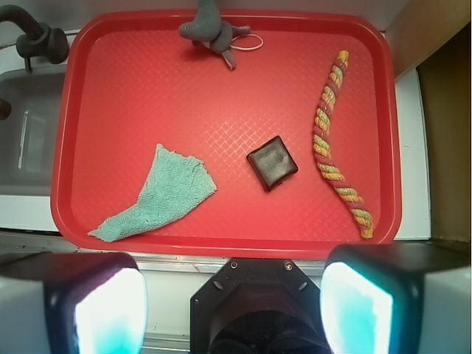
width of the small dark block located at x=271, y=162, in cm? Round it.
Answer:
Approximately 4 cm
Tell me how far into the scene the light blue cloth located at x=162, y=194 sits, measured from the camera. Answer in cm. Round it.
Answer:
Approximately 28 cm
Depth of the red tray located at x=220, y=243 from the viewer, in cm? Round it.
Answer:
Approximately 27 cm
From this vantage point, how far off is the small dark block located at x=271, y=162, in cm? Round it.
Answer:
Approximately 26 cm
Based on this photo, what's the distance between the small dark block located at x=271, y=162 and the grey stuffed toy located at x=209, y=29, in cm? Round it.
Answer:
Approximately 16 cm
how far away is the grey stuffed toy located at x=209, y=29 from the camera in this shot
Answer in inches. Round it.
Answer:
Approximately 10 in
